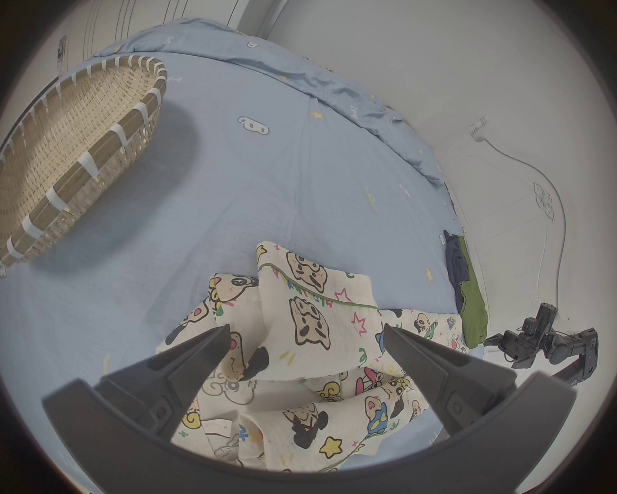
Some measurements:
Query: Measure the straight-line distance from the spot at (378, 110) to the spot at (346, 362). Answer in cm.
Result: Approx. 73.2 centimeters
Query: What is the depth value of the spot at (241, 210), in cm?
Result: Approx. 16.2 centimeters
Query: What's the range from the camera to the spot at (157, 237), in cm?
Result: Approx. 11.4 centimeters
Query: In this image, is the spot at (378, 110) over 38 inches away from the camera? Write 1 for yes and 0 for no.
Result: 0
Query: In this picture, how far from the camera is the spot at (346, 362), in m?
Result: Approx. 0.125 meters
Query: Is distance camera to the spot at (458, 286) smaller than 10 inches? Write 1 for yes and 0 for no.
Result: 0
